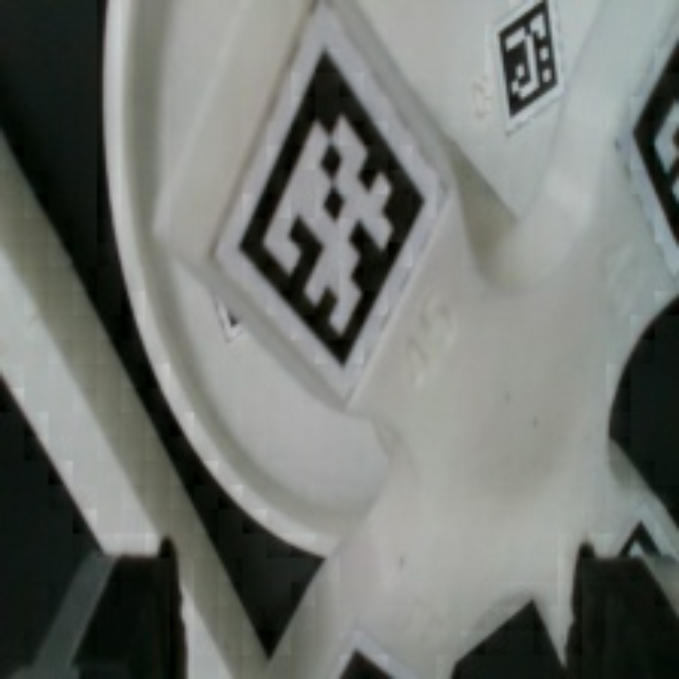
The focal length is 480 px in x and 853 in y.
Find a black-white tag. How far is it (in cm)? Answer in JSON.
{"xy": [337, 207], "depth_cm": 5.8}
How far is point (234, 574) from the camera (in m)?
0.216
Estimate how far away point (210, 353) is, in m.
0.180
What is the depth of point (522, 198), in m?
0.182
